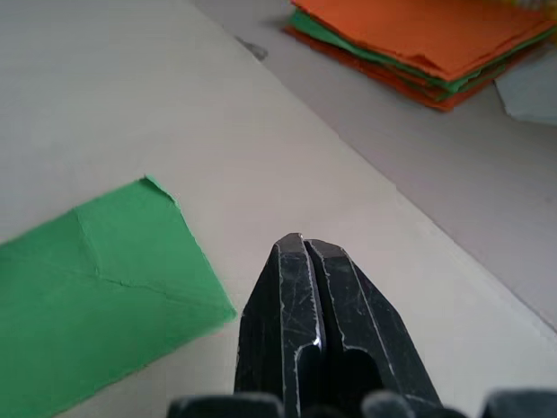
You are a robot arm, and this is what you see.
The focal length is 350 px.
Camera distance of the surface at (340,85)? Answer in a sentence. The camera is separated from the surface at (340,85) by 218 mm.
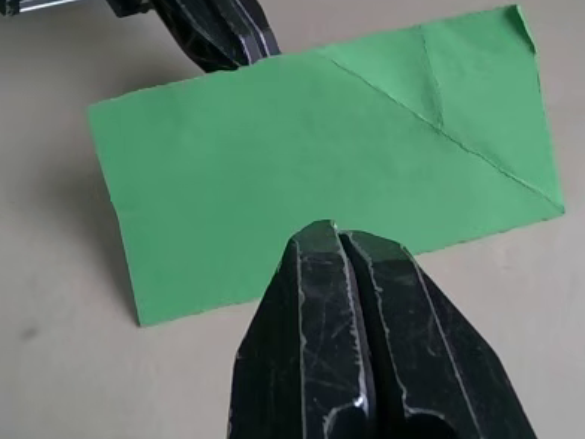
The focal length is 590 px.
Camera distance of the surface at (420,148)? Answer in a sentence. The camera is separated from the surface at (420,148) by 193 mm.
